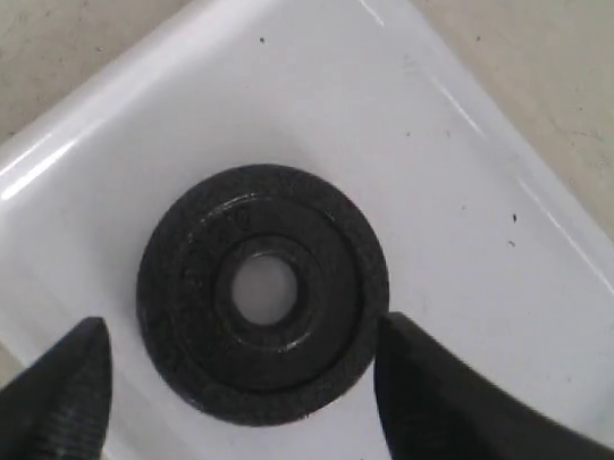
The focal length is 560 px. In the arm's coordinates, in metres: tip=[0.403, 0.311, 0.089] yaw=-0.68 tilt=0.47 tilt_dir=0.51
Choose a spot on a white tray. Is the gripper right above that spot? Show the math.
White tray: pixel (304, 65)
Going straight down, the gripper lands at: (200, 308)
Offset right in the image ~ 0.042 m
Offset up in the image ~ 0.096 m
Image right, in the arm's axes = (cos(yaw), sin(yaw)) = (cos(-0.68), sin(-0.68)) = (0.778, -0.629)
Image up, in the arm's axes = (-sin(yaw), cos(yaw)) = (0.629, 0.778)
Move = offset right * image right + offset up * image up = 0.042 * (0.778, -0.629) + 0.096 * (0.629, 0.778) = (0.093, 0.048) m
Goal = tip + move = (0.403, 0.311) + (0.093, 0.048) = (0.496, 0.359) m
Distance to move = sqrt(0.093**2 + 0.048**2) = 0.105 m
Lined up (within 0.02 m)? 0.105 >= 0.02, so no
